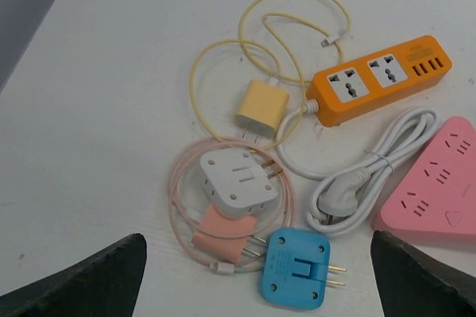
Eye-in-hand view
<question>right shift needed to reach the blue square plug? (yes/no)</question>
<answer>yes</answer>
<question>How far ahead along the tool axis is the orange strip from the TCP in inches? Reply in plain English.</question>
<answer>Only counting the approach direction, the orange strip is forward of the fingertip plane by 10 in.</answer>
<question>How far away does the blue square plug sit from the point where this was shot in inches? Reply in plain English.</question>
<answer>From the lens, the blue square plug is about 13 in away.</answer>
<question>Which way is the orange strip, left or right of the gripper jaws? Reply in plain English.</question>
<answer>Relative to my fingers, the orange strip is on my right.</answer>
